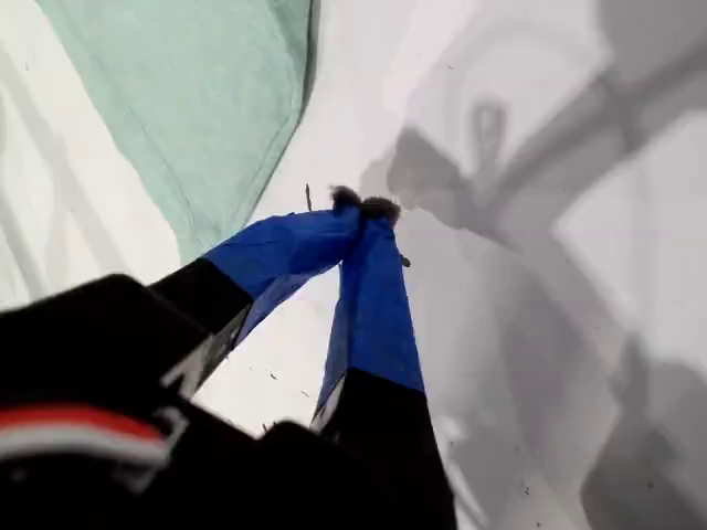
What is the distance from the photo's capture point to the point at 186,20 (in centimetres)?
24.4

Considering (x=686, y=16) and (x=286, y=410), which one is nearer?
(x=686, y=16)

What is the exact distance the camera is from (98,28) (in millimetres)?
302

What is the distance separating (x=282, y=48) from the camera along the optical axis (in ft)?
0.69

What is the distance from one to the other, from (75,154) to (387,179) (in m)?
0.26

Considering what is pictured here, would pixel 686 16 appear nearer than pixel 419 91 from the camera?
Yes

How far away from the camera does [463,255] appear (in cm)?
17.6

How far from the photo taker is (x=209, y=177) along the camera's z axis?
10.28 inches

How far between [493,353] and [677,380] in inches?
2.04

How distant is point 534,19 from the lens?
0.482 feet

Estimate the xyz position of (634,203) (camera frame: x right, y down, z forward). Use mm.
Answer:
(73, -16, 139)

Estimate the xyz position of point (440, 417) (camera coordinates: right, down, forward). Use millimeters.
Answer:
(33, 55, 197)

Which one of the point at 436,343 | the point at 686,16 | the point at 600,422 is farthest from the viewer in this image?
the point at 436,343

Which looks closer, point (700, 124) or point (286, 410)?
point (700, 124)

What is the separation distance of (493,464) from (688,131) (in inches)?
4.65

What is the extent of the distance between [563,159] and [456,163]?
0.110ft

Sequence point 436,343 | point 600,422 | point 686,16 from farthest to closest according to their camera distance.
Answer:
point 436,343 > point 600,422 > point 686,16

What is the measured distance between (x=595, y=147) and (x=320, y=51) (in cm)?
10.5

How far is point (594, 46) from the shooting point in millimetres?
138

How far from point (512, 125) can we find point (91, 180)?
0.29 m

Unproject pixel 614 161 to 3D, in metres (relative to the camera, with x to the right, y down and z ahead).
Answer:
(0.068, -0.027, 0.141)

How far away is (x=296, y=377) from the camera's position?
248mm

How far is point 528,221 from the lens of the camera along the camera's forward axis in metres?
0.16
